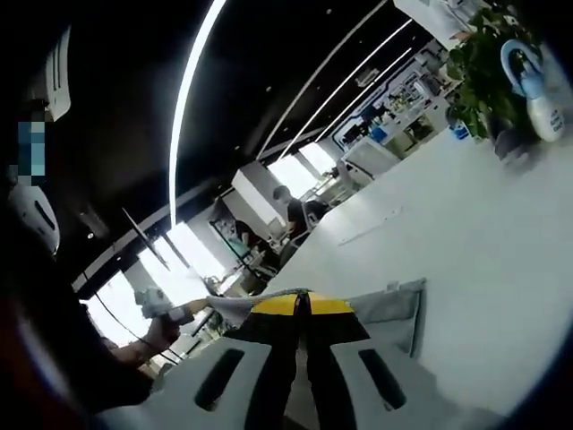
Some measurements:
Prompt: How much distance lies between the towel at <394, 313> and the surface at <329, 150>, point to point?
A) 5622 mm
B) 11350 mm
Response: A) 5622 mm

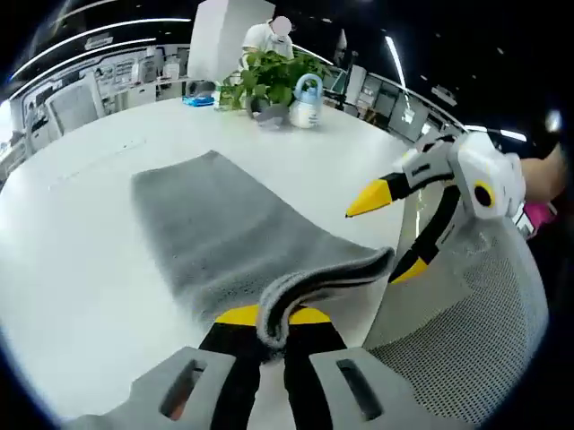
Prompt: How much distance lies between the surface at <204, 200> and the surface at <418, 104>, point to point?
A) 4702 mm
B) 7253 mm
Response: B) 7253 mm

